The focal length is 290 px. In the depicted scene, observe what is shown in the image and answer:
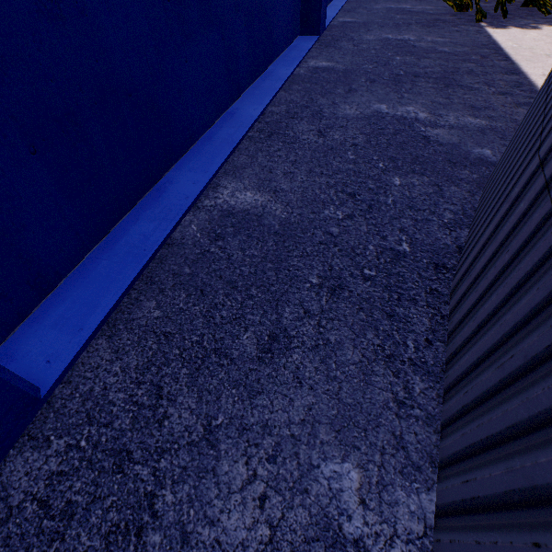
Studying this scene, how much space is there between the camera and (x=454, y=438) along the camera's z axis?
134 centimetres

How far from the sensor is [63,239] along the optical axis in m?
2.12

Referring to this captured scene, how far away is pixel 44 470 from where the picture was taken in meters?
1.43

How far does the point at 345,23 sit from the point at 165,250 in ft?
32.0

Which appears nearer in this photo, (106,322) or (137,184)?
(106,322)

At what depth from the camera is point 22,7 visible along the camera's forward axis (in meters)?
1.61

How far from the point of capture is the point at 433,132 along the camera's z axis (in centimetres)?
375

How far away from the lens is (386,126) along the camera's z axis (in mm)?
3888

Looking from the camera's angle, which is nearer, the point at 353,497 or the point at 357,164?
the point at 353,497

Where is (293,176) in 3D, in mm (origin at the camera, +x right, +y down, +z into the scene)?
(180, -1067, 3143)

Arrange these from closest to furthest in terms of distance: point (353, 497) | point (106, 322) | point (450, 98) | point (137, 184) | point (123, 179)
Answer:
1. point (353, 497)
2. point (106, 322)
3. point (123, 179)
4. point (137, 184)
5. point (450, 98)

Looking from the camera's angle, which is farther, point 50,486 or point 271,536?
point 50,486

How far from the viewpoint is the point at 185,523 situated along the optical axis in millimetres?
1292

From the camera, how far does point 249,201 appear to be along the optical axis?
112 inches

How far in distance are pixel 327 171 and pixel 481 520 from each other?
2.94m

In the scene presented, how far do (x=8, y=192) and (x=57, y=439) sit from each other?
1.42 meters

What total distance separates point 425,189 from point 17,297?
345 cm

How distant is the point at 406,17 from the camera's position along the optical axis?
8.85m

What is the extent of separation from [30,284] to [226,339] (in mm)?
1364

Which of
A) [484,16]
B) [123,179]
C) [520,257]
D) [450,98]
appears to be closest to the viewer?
[520,257]

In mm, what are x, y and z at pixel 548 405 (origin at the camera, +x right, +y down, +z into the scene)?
(766, 363, 836)

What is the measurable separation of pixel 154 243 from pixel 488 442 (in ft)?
7.88

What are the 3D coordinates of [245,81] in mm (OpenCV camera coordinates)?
(-494, -3110, 4688)
